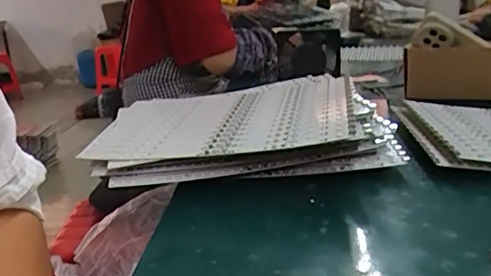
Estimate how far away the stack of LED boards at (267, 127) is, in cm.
61.7
